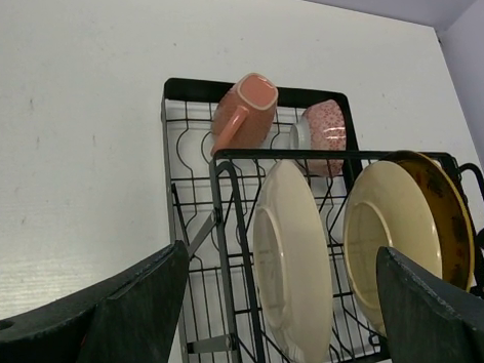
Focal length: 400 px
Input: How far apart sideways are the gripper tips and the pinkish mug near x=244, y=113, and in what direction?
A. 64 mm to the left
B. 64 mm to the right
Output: A
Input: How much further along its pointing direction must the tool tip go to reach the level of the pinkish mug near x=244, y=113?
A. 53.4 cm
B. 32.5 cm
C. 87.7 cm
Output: B
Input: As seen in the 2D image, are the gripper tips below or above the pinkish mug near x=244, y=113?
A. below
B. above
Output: A
